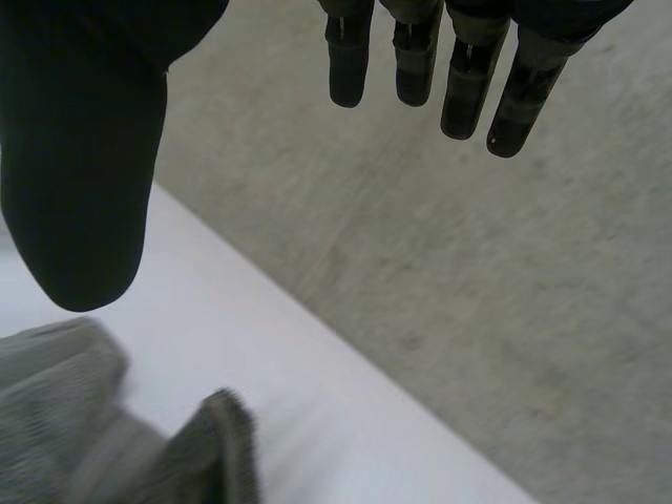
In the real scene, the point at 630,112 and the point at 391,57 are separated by 13.8 inches, point to point.
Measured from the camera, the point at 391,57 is 26.3 inches away.
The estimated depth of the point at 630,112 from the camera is 21.6 inches.
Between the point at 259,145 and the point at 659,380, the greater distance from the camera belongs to the point at 259,145.
